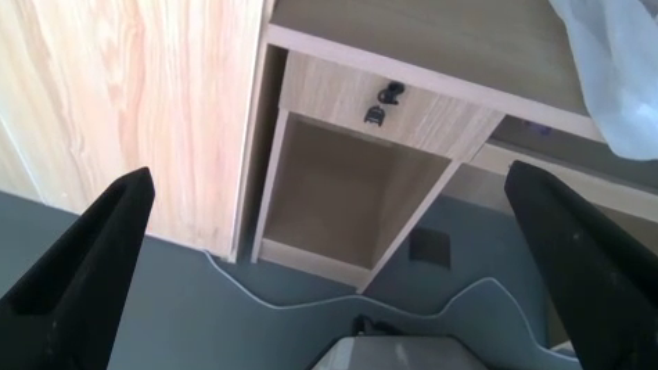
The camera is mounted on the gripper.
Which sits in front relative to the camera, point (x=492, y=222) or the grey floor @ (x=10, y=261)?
the grey floor @ (x=10, y=261)
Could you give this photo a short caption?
A gripper's view of a desk with a small wooden cabinet beneath it and a pale cable on the grey floor.
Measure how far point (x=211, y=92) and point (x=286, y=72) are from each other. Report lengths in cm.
11.7 centimetres
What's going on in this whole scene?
The camera looks down past two black gripper fingers at light wooden furniture on a grey floor. A cabinet with an open compartment sits under a desktop, with small black objects on its upper front panel. A pale cable runs across the floor, and some whitish translucent plastic hangs at the upper right.
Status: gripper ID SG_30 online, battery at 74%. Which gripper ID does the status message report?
SG_30
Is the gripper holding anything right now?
Nothing, the fingers are open.
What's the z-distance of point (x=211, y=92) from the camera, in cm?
63.6 centimetres
